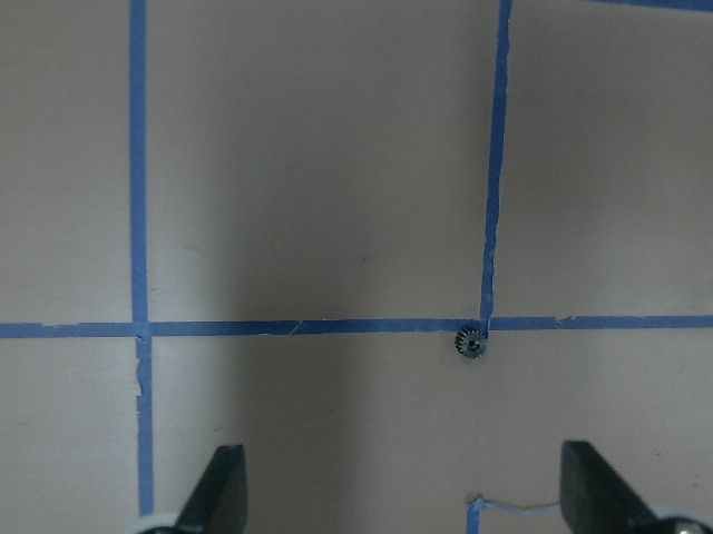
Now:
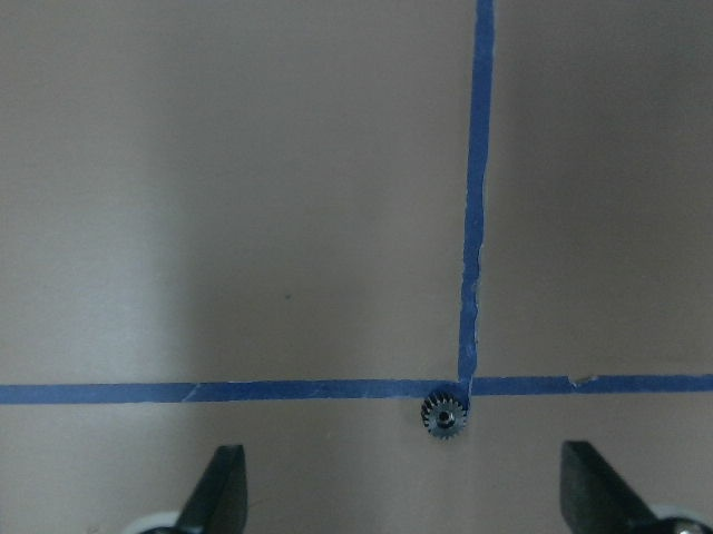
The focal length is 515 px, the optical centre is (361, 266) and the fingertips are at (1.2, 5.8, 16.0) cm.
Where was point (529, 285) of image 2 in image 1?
[530, 252]
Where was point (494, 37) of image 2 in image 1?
[507, 81]
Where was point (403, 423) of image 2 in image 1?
[443, 349]
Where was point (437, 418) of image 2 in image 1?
[467, 344]
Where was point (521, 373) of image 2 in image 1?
[524, 314]
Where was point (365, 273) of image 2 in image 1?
[416, 242]
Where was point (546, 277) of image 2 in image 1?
[541, 247]
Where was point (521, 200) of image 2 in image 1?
[525, 194]
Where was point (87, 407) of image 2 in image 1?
[221, 338]
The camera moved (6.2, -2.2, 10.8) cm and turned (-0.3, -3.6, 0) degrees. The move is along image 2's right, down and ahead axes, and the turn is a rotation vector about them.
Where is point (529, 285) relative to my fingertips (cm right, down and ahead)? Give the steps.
Match in image 1: (530, 252)
Lens distortion: small
Corrected for the turn = (530, 252) rotated by (0.3, 3.6, 0) degrees = (567, 249)
Disparity in x = 567 − 529 = 38 px
Pixels from centre = 567 − 361 = 206 px
Depth = (focal length × move right − pixels from centre × move ahead) / disparity = (515 × 6.2 − 206 × 10.8) / 38 = (3193 − 2224.8) / 38 = 968.2 / 38 = 25.5 cm
Right of the camera = (x − centre x) × depth / focal length = (529 − 361) × 25.5 / 515 = 8.3 cm
Down from the camera = (y − centre y) × depth / focal length = (285 − 266) × 25.5 / 515 = 0.9 cm
From the fingertips = (right, down, depth) − fingertips = (8.3, 0.9, 25.5) − (1.2, 5.8, 16.0) = (7.1, -4.9, 9.5) cm
Would closing now pinch that exact spot? no
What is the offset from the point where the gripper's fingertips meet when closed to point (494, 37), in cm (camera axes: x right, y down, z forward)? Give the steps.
Match in image 1: (507, 81)
Lens distortion: small
Corrected for the turn = (507, 81) rotated by (0.3, 3.6, 0) degrees = (543, 74)
Disparity in x = 543 − 494 = 49 px
Pixels from centre = 543 − 361 = 182 px
Depth = (focal length × move right − pixels from centre × move ahead) / disparity = (515 × 6.2 − 182 × 10.8) / 49 = (3193 − 1965.6) / 49 = 1227.4 / 49 = 25.0 cm
Right of the camera = (x − centre x) × depth / focal length = (494 − 361) × 25.0 / 515 = 6.5 cm
Down from the camera = (y − centre y) × depth / focal length = (37 − 266) × 25.0 / 515 = -11.1 cm
From the fingertips = (right, down, depth) − fingertips = (6.5, -11.1, 25.0) − (1.2, 5.8, 16.0) = (5.3, -16.9, 9.0) cm
Would closing now pinch that exact spot? no
